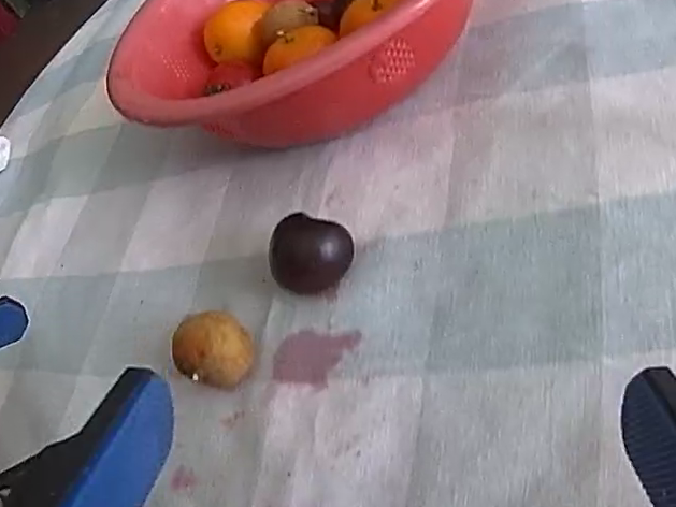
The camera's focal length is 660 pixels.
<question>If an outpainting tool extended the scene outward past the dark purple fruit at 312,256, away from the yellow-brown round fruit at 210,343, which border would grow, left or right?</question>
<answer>right</answer>
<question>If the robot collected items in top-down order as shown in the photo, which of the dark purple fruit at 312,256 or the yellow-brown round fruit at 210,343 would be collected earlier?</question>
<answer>the dark purple fruit</answer>
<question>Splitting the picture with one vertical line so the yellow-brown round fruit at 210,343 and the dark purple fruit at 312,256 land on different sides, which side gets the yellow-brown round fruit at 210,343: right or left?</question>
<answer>left</answer>
